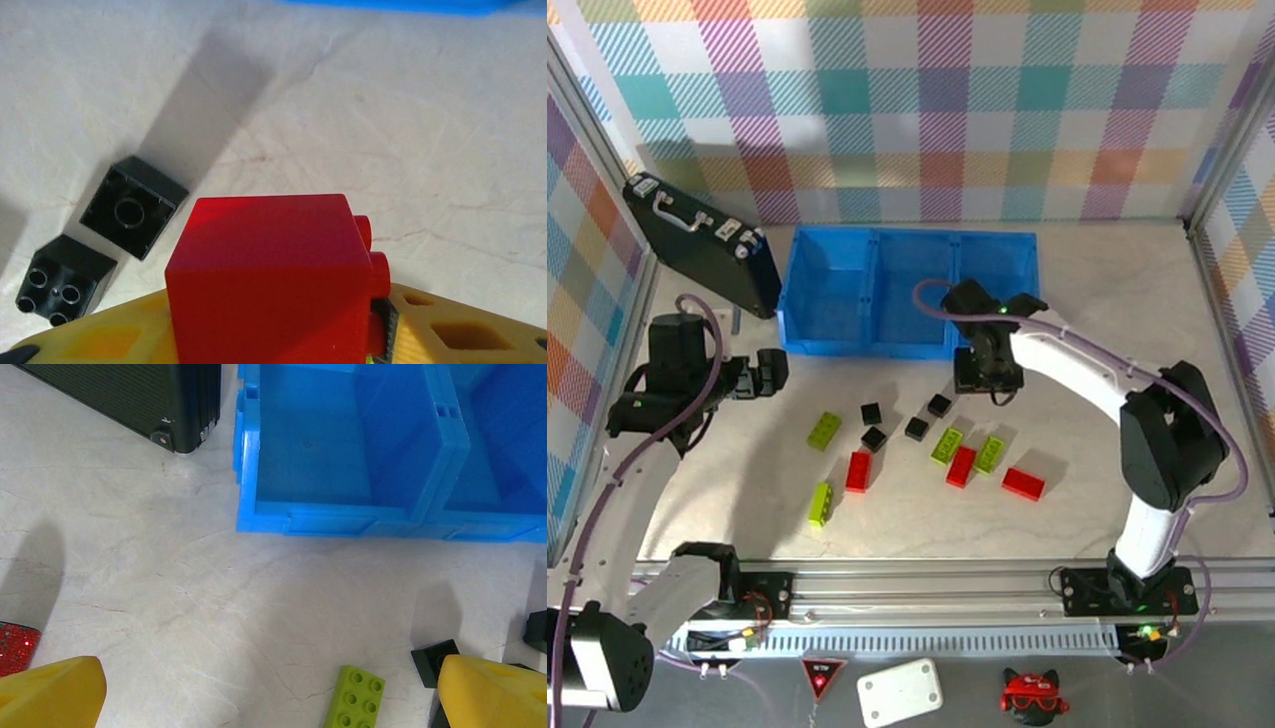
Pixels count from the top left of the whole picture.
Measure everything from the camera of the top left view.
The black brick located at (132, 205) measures 3.1 cm across.
